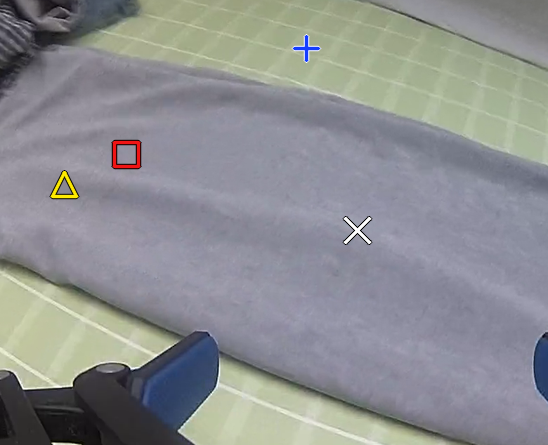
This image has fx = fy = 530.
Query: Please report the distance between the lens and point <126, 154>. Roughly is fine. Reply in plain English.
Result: 414 mm from the camera.
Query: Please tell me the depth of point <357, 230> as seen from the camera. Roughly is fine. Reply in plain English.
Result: It's 364 mm away.
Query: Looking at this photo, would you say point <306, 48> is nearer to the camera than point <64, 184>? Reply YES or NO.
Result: NO
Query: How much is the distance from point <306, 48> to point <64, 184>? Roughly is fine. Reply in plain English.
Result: That's roughly 280 mm.
